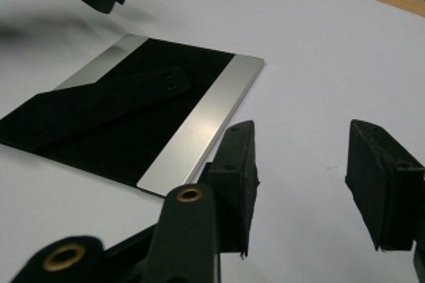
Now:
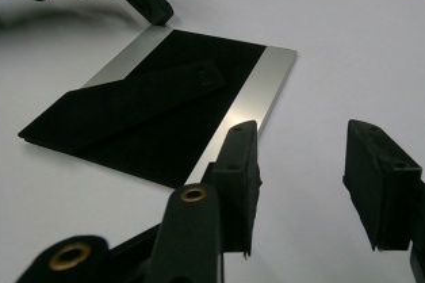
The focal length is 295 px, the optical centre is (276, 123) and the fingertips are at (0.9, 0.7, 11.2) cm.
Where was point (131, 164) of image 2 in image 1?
[90, 162]
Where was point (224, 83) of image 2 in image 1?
[188, 87]
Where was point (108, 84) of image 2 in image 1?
[79, 87]
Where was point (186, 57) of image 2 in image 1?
[154, 64]
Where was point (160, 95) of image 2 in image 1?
[126, 99]
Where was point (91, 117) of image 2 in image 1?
[56, 118]
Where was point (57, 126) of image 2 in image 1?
[22, 126]
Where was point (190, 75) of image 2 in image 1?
[156, 80]
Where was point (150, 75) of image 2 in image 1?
[120, 79]
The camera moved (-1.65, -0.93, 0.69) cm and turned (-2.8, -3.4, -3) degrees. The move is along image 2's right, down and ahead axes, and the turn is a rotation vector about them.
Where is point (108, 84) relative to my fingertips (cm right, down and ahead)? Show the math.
In image 1: (79, 87)
Lens distortion: too large to triangulate
Depth: about 23.7 cm
Right of the camera = (x - centre x) * depth / focal length = (108 - 276) * 23.7 / 295 = -13.5 cm
Down from the camera = (y - centre y) * depth / focal length = (84 - 123) * 23.7 / 295 = -3.1 cm
Offset = (right, down, depth) - fingertips = (-13.5, -3.1, 23.7) - (0.9, 0.7, 11.2) = (-14.4, -3.8, 12.5) cm
Between the fingers? no
